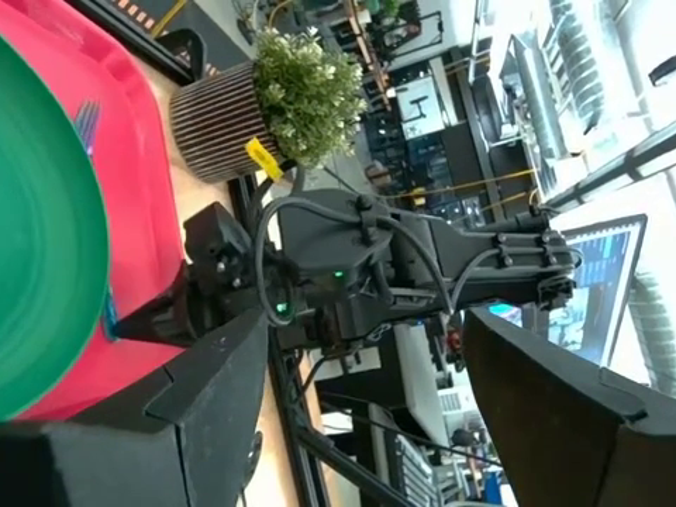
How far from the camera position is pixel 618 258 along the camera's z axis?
1008 mm

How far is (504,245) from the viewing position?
437 mm

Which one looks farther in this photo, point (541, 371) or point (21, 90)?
point (21, 90)

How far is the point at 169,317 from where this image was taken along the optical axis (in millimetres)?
366

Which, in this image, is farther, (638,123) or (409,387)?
(638,123)

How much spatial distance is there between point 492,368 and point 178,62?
0.599 metres

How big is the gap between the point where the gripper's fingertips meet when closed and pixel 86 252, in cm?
29.7

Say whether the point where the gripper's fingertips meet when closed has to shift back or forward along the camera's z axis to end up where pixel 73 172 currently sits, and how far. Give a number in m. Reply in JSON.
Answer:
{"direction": "forward", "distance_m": 0.220}

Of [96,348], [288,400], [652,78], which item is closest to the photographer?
[96,348]

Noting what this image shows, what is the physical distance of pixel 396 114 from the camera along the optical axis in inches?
198.11

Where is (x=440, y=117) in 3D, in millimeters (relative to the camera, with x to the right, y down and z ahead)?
(1086, -1450, 4910)

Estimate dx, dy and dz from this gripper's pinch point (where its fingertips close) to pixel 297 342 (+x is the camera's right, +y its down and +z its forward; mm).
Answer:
(-65, 109, 549)

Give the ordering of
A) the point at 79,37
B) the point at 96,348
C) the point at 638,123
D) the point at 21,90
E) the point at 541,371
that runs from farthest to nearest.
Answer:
the point at 638,123 > the point at 79,37 > the point at 96,348 > the point at 21,90 > the point at 541,371

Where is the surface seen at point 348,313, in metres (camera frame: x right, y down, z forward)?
(0.014, 0.082, 0.626)

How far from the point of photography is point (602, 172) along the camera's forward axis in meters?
3.192

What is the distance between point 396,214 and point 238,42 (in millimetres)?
3576

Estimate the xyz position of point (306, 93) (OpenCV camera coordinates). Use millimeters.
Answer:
(-36, -181, 518)

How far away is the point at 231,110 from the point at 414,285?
12.39 inches

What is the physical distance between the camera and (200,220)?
1.127 feet

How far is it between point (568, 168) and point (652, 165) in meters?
2.011

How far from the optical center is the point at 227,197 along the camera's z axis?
2.156ft

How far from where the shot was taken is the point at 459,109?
4864 millimetres

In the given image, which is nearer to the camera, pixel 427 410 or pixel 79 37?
pixel 79 37

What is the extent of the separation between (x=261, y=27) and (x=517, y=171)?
2.860 metres

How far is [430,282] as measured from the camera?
1.204 ft

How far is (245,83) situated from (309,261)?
1.054 feet

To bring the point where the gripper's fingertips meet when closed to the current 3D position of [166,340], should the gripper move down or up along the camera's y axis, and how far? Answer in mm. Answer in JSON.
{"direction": "down", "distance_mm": 51}
